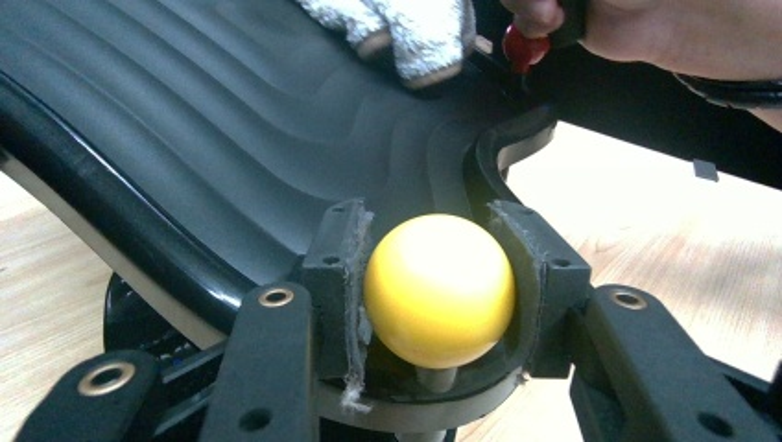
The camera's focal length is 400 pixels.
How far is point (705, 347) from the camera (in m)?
0.244
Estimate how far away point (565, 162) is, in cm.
43.9
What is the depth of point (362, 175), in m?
0.169
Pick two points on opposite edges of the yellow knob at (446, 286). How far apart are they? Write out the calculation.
Real size ≈ 3.2 cm
Endpoints: (374, 323), (505, 257)
Size in the image = √((505 - 374)² + (323 - 257)²) = 147 px
